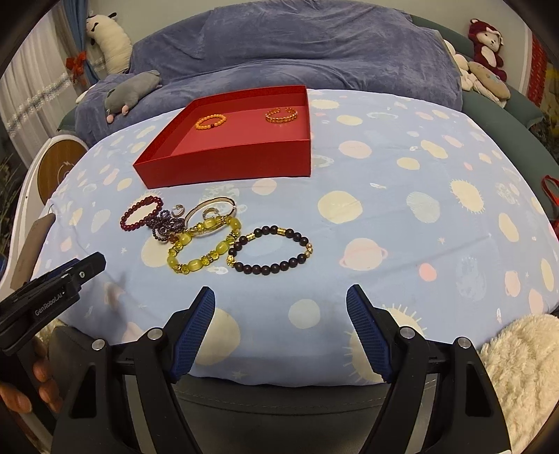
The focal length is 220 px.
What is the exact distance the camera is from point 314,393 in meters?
0.124

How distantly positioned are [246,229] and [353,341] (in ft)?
0.466

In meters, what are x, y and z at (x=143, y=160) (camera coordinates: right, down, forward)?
(-0.201, -0.109, 0.257)

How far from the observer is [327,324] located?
0.496 feet

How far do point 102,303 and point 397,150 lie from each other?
43.9 centimetres

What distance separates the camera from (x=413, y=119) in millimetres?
342

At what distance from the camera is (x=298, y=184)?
24.4 centimetres

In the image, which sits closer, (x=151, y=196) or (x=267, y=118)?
(x=151, y=196)

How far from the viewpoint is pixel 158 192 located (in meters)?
0.269

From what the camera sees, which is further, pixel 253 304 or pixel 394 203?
pixel 394 203

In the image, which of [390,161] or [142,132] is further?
[142,132]

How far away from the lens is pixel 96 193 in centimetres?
30.4

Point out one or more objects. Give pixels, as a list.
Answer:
- purple bead strand (166, 225)
- silver bangle (211, 209)
- dark red bead bracelet (142, 213)
- cream fluffy throw (524, 367)
- orange bead bracelet (210, 122)
- yellow bead bracelet (204, 250)

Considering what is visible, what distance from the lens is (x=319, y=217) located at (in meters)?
0.213

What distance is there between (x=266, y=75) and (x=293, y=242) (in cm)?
91.8

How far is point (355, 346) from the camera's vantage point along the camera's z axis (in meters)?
0.138

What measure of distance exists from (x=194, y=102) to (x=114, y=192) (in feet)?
0.809

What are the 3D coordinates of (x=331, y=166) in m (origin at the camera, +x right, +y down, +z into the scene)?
(0.064, -0.086, 0.258)
